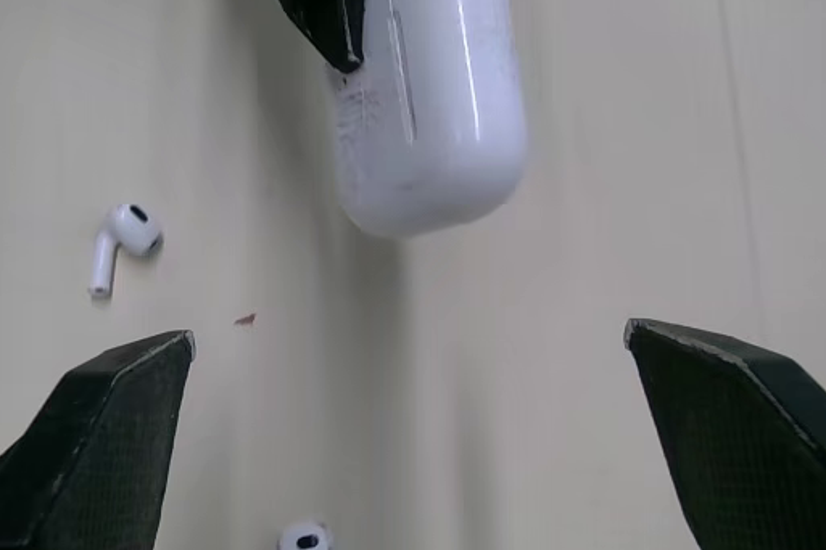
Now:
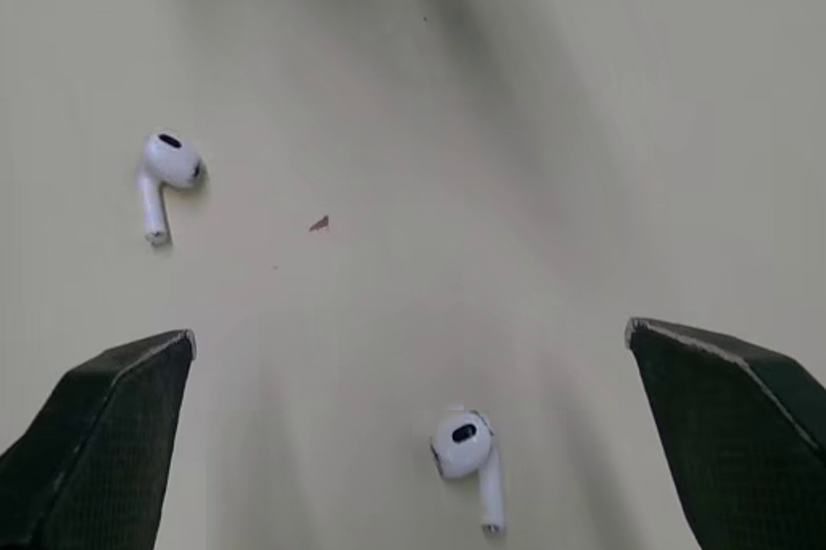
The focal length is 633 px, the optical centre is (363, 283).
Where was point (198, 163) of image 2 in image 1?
[158, 237]
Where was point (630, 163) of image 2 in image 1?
[522, 342]
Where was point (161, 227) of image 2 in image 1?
[106, 284]
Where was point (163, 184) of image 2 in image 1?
[119, 246]
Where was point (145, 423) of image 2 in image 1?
on the gripper
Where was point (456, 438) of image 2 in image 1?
[300, 544]
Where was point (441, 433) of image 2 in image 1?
[289, 535]
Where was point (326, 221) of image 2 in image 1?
[252, 318]
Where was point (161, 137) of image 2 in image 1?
[132, 208]
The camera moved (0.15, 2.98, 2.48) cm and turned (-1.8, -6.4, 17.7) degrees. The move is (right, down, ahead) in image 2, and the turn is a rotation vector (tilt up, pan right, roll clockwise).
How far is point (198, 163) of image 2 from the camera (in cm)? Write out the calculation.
Match in image 1: (158, 237)
Lens distortion: small
Corrected for the turn = (158, 237) rotated by (1.8, 6.4, -17.7) degrees = (225, 271)
Parallax in y = 271 - 163 = 108 px
Pixels from centre = 271 - 283 = -12 px
Depth = (focal length * move down - pixels from centre * move ahead) / parallax = (633 * 2.98 - (-12) * 2.48) / 108 = (1886.34 - (-29.76)) / 108 = 1916.1 / 108 = 17.7 cm
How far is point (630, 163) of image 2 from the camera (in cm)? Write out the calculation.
Match in image 1: (522, 342)
Lens distortion: small
Corrected for the turn = (522, 342) rotated by (1.8, 6.4, -17.7) degrees = (606, 260)
Parallax in y = 260 - 163 = 97 px
Pixels from centre = 260 - 283 = -23 px
Depth = (focal length * move down - pixels from centre * move ahead) / parallax = (633 * 2.98 - (-23) * 2.48) / 97 = (1886.34 - (-57.04)) / 97 = 1943.38 / 97 = 20.0 cm
